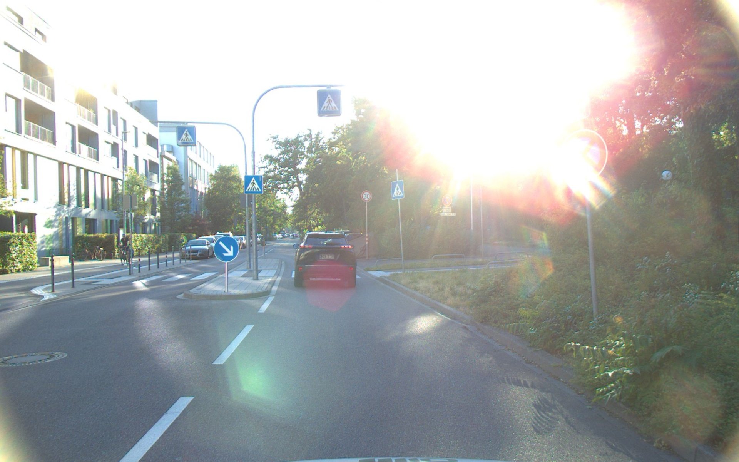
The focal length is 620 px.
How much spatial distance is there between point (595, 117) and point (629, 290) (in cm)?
3584

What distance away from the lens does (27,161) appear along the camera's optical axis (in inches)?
1549

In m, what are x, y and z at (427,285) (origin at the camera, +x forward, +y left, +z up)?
(16.20, -1.36, -1.45)

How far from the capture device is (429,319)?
10488 mm

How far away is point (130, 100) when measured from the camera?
7080 centimetres

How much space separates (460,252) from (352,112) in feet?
38.0

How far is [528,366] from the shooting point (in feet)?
23.1

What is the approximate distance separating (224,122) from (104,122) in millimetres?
33105

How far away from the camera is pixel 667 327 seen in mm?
4844

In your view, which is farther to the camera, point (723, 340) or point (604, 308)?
point (604, 308)

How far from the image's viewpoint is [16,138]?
1472 inches

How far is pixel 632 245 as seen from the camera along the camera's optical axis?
1171cm

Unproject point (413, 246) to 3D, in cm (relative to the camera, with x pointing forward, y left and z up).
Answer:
(3422, -209, -100)

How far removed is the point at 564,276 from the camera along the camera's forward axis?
1074 cm

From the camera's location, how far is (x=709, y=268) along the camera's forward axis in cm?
854

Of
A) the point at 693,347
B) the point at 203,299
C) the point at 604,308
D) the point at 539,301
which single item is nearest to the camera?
the point at 693,347

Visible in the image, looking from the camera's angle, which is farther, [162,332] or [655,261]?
[655,261]

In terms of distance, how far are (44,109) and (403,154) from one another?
83.9 ft

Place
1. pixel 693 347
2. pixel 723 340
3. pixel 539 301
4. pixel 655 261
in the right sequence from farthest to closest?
1. pixel 655 261
2. pixel 539 301
3. pixel 723 340
4. pixel 693 347

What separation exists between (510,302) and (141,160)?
64.9m

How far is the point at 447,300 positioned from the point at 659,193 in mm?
5016

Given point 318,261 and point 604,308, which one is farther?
point 318,261

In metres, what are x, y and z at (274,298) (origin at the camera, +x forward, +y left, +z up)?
(13.68, 2.23, -1.51)
